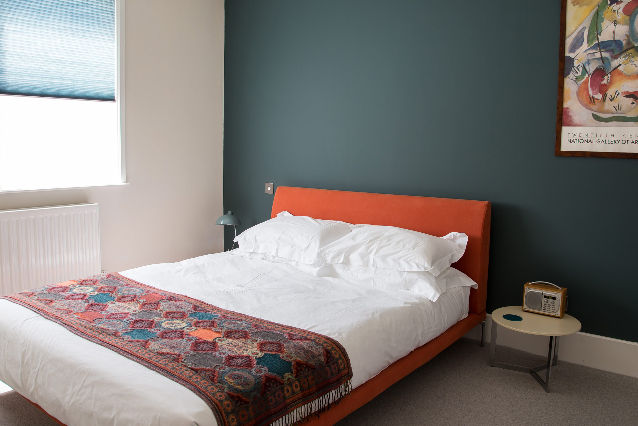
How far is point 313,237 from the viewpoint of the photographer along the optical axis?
326cm

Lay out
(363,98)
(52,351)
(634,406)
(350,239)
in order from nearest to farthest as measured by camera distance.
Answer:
1. (52,351)
2. (634,406)
3. (350,239)
4. (363,98)

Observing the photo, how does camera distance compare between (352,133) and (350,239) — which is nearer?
(350,239)

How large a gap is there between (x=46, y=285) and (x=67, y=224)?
63 centimetres

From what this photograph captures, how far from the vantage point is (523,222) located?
10.1 ft

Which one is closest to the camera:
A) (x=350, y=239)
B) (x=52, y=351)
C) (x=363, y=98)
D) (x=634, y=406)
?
(x=52, y=351)

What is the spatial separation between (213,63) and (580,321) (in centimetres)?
366

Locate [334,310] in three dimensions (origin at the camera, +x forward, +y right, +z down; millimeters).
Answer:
(2439, 78, 486)

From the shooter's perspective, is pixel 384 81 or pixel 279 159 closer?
pixel 384 81

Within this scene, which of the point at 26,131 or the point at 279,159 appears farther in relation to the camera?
the point at 279,159

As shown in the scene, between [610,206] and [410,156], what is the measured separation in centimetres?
132

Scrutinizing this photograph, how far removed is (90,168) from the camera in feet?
12.6

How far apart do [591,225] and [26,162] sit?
3.77 meters

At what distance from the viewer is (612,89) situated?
2691 mm

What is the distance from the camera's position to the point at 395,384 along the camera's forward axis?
2705mm

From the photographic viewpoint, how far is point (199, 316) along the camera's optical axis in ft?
7.70

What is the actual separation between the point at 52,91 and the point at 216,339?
2511 mm

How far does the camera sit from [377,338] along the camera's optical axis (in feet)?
7.46

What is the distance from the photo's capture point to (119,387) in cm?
172

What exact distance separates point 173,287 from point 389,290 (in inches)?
48.9

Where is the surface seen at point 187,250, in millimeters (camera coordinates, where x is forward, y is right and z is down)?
(4542, -1206, 343)

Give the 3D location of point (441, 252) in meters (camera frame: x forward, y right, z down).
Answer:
(2.88, 0.73, 0.24)

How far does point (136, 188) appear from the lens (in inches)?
159
